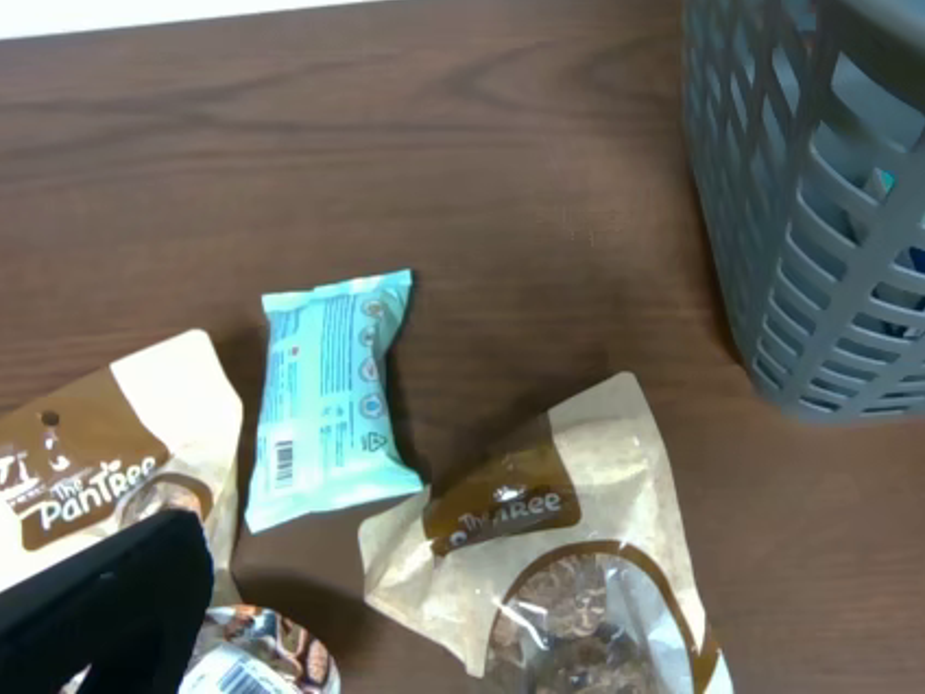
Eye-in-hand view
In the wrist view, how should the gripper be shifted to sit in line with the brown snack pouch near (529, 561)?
5 millimetres left and 154 millimetres down.

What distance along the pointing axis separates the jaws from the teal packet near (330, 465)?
Roughly 196 millimetres.

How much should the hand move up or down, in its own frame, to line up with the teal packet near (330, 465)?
145 millimetres down.

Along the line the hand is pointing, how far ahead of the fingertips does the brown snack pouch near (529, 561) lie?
Roughly 146 millimetres.

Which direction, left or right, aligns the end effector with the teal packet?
Left.

